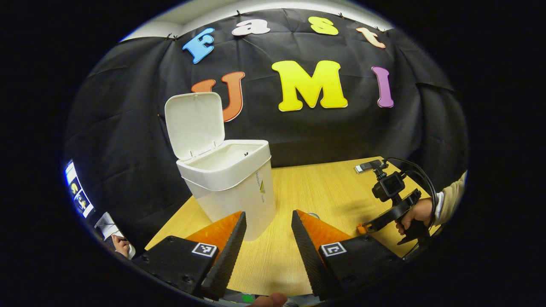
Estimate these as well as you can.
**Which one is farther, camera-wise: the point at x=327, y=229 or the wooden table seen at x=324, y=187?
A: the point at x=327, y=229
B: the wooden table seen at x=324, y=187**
B

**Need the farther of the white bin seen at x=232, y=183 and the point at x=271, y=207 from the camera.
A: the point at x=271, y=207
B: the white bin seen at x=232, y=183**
A

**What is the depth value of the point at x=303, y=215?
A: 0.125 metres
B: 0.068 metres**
A

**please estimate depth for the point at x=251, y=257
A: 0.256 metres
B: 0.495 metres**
A

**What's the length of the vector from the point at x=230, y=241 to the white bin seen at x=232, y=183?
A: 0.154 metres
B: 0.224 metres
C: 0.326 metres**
A

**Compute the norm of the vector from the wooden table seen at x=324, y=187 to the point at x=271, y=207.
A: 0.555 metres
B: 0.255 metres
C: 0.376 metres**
B

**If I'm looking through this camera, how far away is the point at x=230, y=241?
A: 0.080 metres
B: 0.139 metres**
A

